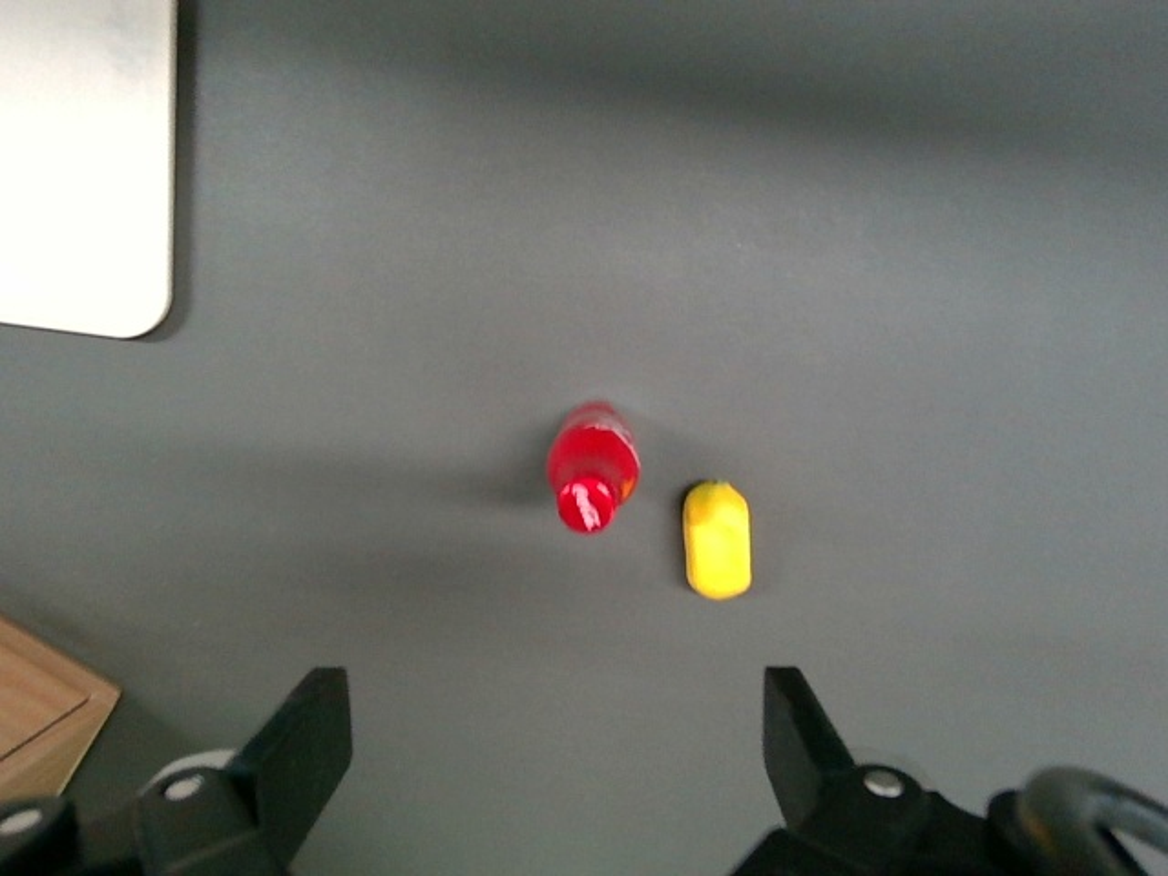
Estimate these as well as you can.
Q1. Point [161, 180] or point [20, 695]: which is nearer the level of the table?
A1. Point [161, 180].

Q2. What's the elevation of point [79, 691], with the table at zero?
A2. 2.1 cm.

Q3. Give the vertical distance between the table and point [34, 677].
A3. 3.1 cm.

